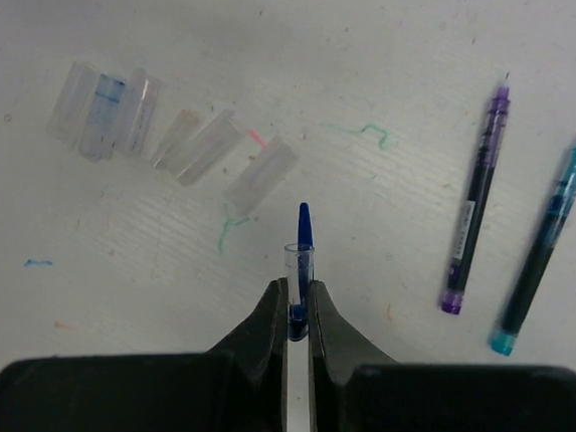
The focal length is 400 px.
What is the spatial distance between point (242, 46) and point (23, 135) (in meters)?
0.128

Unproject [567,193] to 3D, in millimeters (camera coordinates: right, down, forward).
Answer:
(138, -11, 189)

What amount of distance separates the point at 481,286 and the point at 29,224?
0.246 meters

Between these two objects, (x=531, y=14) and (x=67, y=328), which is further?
(x=67, y=328)

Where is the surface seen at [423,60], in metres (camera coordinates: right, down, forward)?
(0.069, -0.078, 0.199)

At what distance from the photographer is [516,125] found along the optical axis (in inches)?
7.72

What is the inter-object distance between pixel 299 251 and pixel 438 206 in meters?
0.094

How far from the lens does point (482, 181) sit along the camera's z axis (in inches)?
7.56

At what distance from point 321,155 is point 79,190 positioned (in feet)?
0.431

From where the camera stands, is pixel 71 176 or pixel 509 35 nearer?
pixel 509 35

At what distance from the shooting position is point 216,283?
213mm

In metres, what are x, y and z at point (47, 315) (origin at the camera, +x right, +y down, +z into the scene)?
(-0.135, 0.056, 0.223)

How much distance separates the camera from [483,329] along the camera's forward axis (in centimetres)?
20.2

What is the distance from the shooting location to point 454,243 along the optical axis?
0.661ft

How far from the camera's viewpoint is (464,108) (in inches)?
7.79

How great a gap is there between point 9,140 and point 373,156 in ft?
0.644

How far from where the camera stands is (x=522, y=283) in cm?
19.5

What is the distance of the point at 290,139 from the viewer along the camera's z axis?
206mm

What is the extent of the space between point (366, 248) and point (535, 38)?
0.441ft

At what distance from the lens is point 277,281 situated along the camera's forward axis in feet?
0.483

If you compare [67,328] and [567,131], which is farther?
[67,328]
